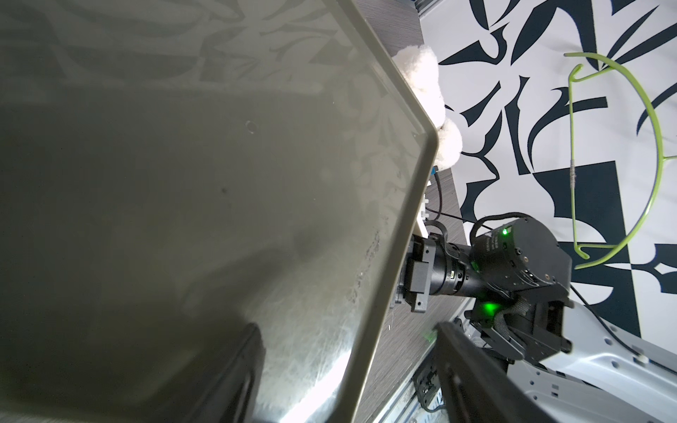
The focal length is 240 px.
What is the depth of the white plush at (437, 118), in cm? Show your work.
Real size ≈ 21.2 cm
Edge pixels: (409, 46), (455, 162)
Apparent size = √((455 − 409)² + (162 − 46)²) = 125 px
Depth = focal length × real size ÷ apparent size = 240 × 21.2 ÷ 125 = 40.7 cm
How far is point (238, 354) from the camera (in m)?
0.079
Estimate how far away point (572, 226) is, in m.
0.551
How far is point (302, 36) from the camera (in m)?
0.123
